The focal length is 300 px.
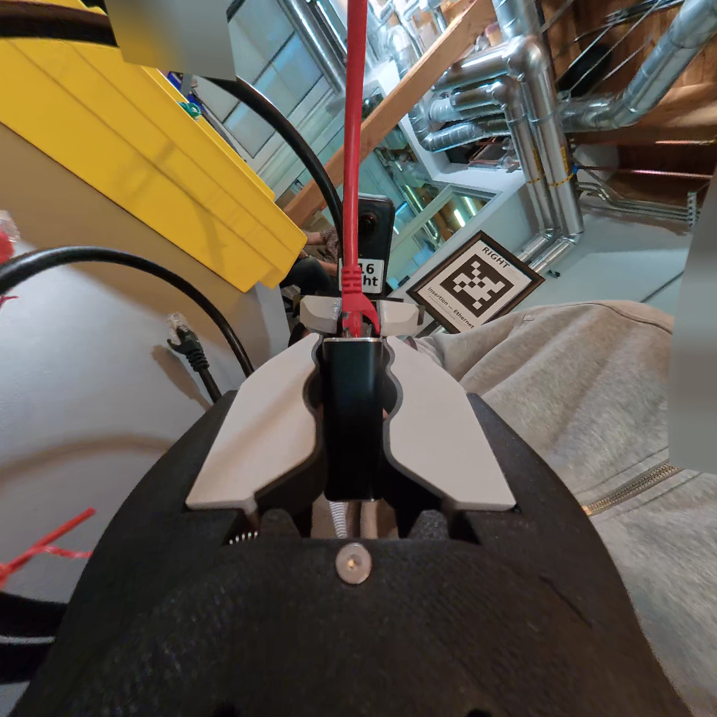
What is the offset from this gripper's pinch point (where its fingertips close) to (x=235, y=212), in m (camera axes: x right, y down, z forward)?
(-0.122, -0.136, 0.156)

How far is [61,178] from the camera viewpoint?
0.760 ft

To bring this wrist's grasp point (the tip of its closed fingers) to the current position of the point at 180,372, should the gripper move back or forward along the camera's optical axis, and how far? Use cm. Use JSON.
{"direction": "forward", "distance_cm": 3.9}

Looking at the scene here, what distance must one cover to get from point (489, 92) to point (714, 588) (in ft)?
10.140

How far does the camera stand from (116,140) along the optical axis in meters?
0.241

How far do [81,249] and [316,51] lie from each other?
667.3 centimetres

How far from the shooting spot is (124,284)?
0.200m

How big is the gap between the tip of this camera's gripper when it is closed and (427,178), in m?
4.994

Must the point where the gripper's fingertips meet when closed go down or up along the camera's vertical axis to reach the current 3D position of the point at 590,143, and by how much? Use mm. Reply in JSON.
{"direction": "up", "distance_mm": 1743}

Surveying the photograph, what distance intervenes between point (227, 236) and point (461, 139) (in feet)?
12.674

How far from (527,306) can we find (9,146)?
3.269m

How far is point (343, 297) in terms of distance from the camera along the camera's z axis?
11.9 centimetres

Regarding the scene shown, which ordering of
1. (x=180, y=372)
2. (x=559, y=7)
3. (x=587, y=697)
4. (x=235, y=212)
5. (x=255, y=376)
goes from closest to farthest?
(x=587, y=697) → (x=255, y=376) → (x=180, y=372) → (x=235, y=212) → (x=559, y=7)

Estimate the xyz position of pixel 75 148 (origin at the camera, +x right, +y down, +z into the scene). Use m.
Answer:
(-0.224, -0.167, 0.238)

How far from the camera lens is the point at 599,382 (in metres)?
0.298

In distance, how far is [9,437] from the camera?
0.099 m

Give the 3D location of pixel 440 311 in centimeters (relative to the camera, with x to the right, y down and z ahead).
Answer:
(23.5, -13.5, 86.7)

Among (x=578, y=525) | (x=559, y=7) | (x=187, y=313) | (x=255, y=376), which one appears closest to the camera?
(x=578, y=525)

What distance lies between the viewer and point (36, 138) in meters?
0.229

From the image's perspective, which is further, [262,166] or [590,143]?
[262,166]

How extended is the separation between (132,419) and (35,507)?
4.9 cm

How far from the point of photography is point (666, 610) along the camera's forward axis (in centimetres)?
19.8

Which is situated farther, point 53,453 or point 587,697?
point 53,453

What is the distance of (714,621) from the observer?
0.185m

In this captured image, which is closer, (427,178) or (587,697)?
(587,697)

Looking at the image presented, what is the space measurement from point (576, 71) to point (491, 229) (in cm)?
121.8

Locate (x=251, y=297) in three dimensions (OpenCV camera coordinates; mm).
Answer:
(-134, -76, 376)
